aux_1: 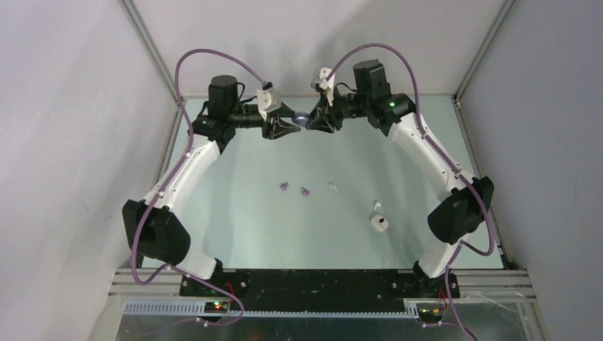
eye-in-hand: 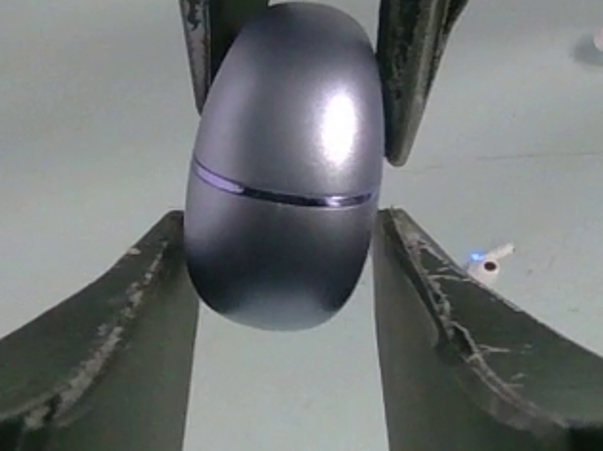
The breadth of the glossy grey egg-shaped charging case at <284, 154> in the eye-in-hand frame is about 2.8 cm.
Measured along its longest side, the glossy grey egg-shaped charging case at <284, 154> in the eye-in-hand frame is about 5.2 cm.
